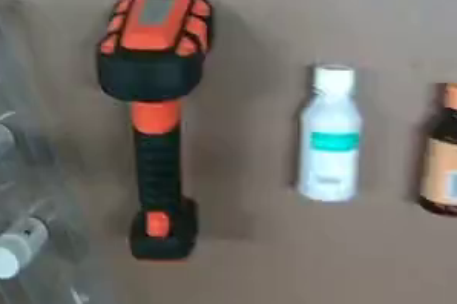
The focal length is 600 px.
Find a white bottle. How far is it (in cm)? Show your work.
Position in the image: (327, 132)
Edge pixels: (327, 202), (332, 67)
Size in pixels = √((332 - 327)² + (202 - 67)²) = 135 px
Actual size ≈ 10.1 cm
Distance = focal length × actual size / size in pixels = 600 × 10.1 / 135 = 44.9 cm
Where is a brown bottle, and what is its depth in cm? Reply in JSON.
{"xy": [453, 148], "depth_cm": 44.8}
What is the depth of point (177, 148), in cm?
41.6
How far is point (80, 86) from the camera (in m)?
0.469
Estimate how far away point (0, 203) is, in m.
0.504
